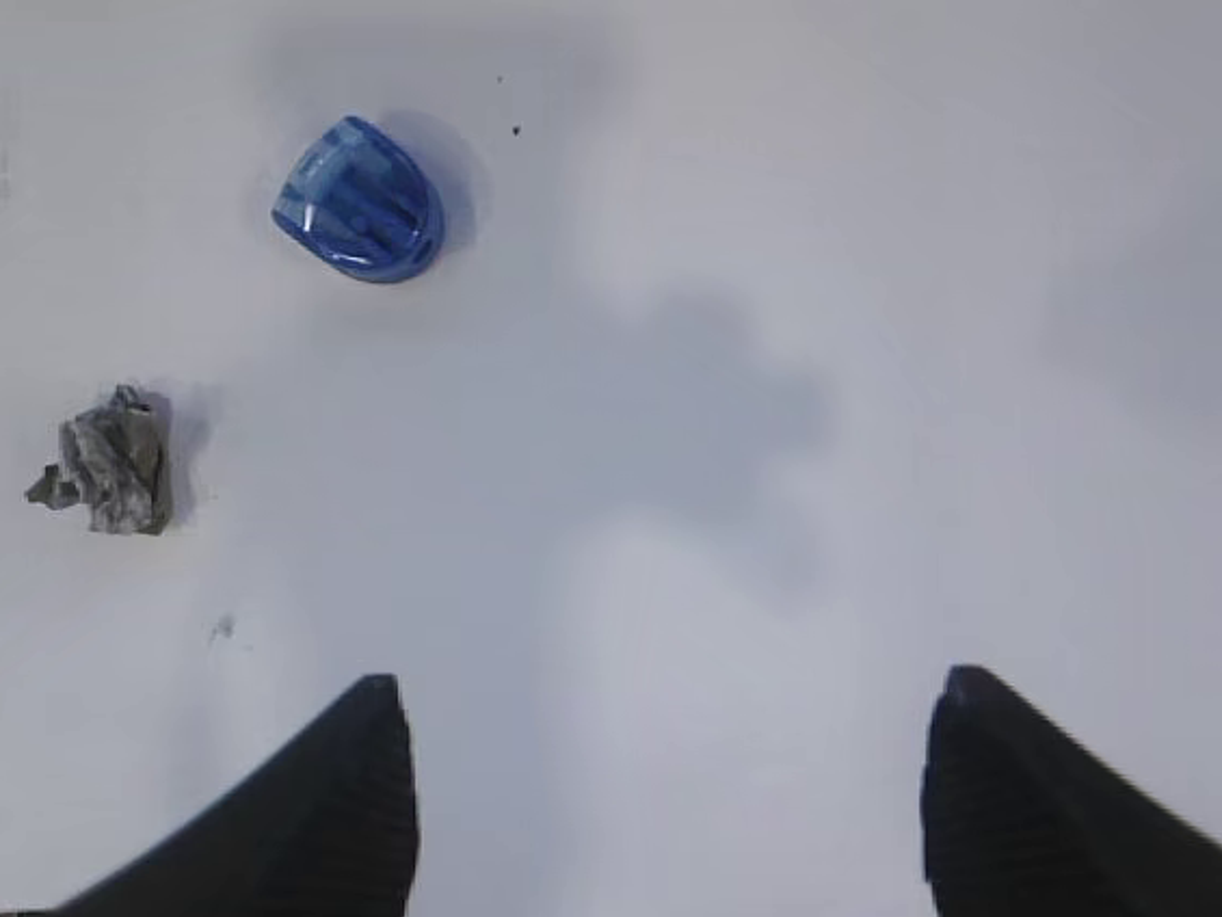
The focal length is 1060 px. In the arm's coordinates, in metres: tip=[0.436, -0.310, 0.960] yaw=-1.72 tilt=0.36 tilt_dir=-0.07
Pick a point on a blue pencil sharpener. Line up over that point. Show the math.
Blue pencil sharpener: pixel (357, 204)
Where the gripper would land: (668, 526)
Error right in the image: about -0.082 m
Error up in the image: about 0.086 m
Image right, in the arm's axes = (cos(yaw), sin(yaw)) = (cos(-1.72), sin(-1.72)) = (-0.149, -0.989)
Image up, in the arm's axes = (-sin(yaw), cos(yaw)) = (0.989, -0.149)
Move = error right * image right + error up * image up = -0.082 * (-0.149, -0.989) + 0.086 * (0.989, -0.149) = (0.097, 0.068) m
Goal = tip + move = (0.436, -0.310) + (0.097, 0.068) = (0.533, -0.242) m
Distance to move = sqrt(0.097^2 + 0.068^2) = 0.118 m
Lined up already (within 0.02 m)? 0.118 >= 0.02, so no
